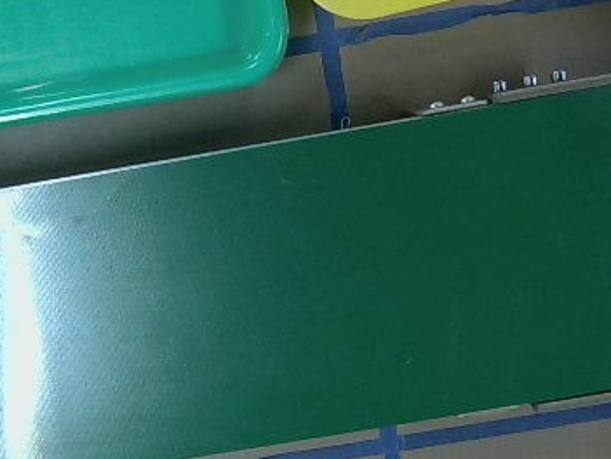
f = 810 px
How far from the camera would you say pixel x=528, y=327 is, in inches? No need to be exact. Return JSON. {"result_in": 15}
In terms of distance from the camera, does pixel x=296, y=275 exceed pixel x=289, y=447? Return JSON. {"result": false}
Looking at this photo, what's the depth of pixel x=542, y=94, in inches? No need to be exact. Return JSON. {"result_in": 15}
Distance of pixel x=227, y=211 from the lens, in inches? No need to be exact. Return JSON. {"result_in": 15}
So how far away from us is pixel x=523, y=343 in this picture, in inches? No need to be exact. Return JSON. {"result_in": 15}
camera to pixel x=275, y=39 distance pls
Answer in inches. No need to be exact. Return JSON. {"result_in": 16}
Can you measure pixel x=289, y=447 to pixel x=523, y=343, in inches? No need to be exact. Return JSON. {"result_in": 6}
